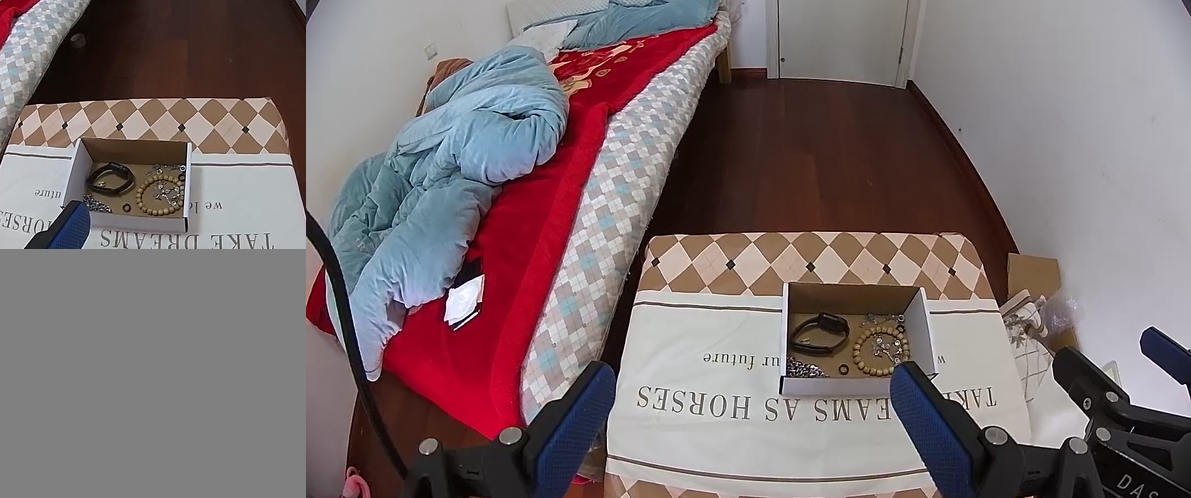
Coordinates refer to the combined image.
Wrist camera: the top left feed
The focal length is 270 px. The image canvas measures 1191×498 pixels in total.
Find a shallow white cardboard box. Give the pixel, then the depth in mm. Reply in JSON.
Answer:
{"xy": [188, 188], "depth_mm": 347}

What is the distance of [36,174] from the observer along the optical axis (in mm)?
468

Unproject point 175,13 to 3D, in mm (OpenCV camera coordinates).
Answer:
(129, -720, 1624)

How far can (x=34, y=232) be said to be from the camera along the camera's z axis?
15.65 inches

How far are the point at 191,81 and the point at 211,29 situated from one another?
0.48m

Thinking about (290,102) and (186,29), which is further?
(186,29)

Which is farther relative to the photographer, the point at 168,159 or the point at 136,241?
the point at 168,159

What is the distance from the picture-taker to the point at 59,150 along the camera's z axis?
0.50m

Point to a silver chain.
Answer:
[96,205]

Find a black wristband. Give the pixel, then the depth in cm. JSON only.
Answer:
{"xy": [112, 178], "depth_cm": 44.7}

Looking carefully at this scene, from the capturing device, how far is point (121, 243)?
14.84 inches

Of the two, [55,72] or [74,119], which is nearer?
[74,119]

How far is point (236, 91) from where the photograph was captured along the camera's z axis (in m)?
1.15

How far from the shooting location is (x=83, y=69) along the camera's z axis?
134.9cm

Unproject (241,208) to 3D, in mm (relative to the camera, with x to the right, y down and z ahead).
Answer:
(135, 132, 388)

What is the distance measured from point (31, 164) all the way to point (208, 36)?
48.28 inches

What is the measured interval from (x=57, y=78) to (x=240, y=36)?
1.03 metres

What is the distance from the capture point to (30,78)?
0.69 meters

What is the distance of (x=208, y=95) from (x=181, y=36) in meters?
0.48

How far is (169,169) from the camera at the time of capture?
445mm

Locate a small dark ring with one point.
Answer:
[127,207]

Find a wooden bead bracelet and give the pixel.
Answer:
(157, 196)
